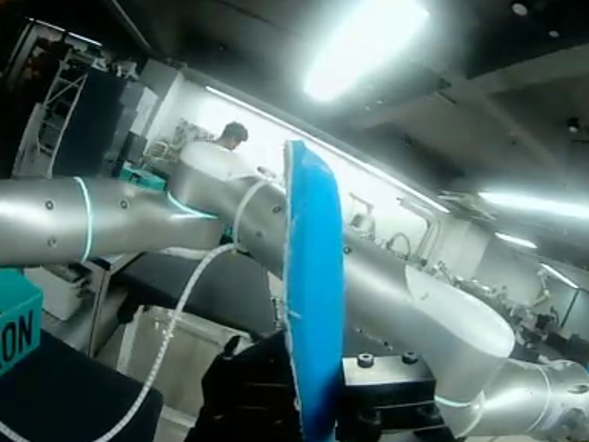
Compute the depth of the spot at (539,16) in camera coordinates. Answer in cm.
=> 124.9 cm
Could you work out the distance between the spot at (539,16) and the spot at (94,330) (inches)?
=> 115.8 in
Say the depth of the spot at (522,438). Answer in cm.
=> 213.3 cm
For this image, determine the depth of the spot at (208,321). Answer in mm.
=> 1232 mm
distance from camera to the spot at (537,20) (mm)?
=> 1290 mm
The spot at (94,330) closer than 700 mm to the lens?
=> no
